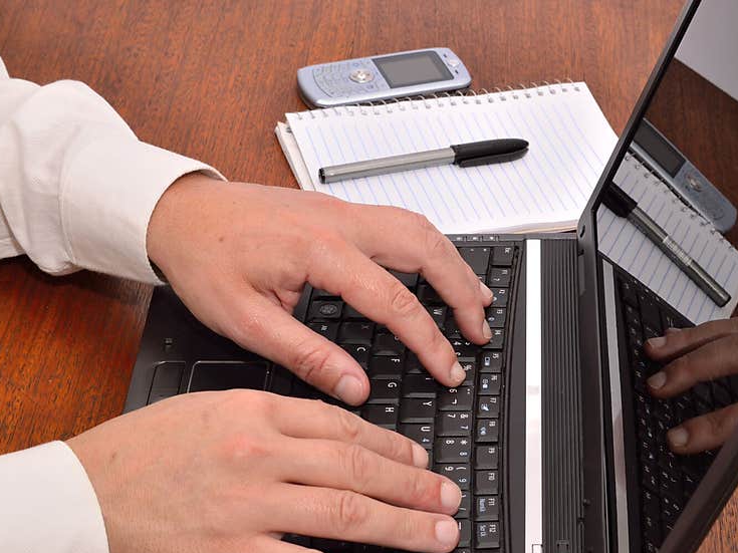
I'm wondering how far the silver mobile phone at (x=382, y=78) is from the spiral binding wire at (x=444, y=99). Report lengths in m.
0.048 metres
I'm wondering how far the black pen at (x=430, y=159) is from the shirt cuff at (x=118, y=203). Report lengths in m.
0.217 metres
Width across the black pen at (x=430, y=159), please. Report lengths in m.
0.010 metres
